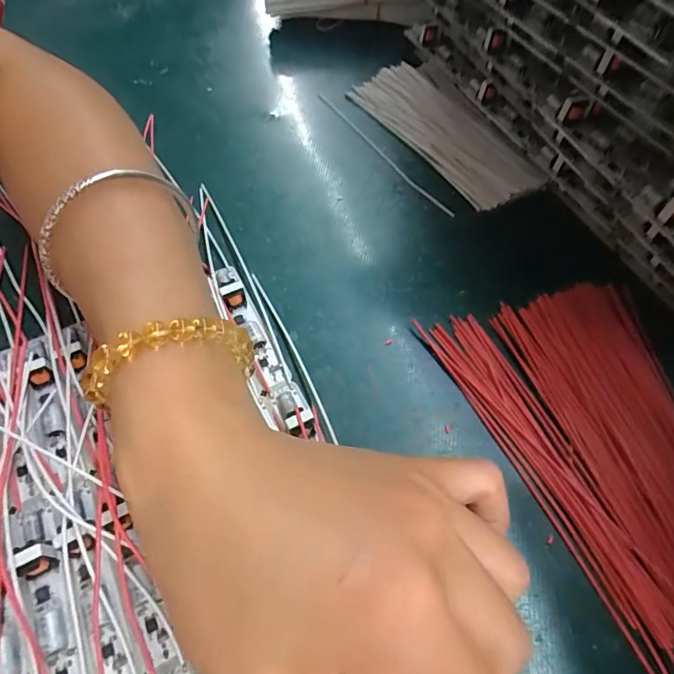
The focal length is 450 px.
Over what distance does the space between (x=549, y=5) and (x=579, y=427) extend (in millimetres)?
194

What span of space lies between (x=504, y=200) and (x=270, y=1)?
24.4cm

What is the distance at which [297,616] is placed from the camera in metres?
0.096

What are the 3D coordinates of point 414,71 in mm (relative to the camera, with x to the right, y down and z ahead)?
(55, -189, 320)

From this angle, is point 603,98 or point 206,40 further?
point 206,40

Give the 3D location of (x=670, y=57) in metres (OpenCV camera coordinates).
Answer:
(0.124, -0.104, 0.167)

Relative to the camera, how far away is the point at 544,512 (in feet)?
0.581

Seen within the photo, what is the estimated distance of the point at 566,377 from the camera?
0.663ft

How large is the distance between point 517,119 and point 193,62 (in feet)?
0.814

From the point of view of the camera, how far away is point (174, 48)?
14.33 inches

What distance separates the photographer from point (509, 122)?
26.8cm

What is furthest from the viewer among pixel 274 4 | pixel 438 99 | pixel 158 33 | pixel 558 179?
pixel 158 33

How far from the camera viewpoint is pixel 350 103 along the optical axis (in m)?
0.313

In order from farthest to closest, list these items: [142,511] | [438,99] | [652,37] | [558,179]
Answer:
[438,99] > [558,179] > [652,37] > [142,511]

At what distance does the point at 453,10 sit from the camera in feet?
0.924

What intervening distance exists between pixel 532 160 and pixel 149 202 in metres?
0.209

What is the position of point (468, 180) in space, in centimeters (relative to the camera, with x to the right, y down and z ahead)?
(7.8, -9.2, 26.6)

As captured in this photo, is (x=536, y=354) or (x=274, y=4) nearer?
(x=536, y=354)

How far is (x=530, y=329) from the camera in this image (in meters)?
0.213

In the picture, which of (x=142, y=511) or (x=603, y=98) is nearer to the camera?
(x=142, y=511)

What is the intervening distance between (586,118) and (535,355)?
0.124m

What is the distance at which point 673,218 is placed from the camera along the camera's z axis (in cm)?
19.3

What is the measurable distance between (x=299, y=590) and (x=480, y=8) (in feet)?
0.996
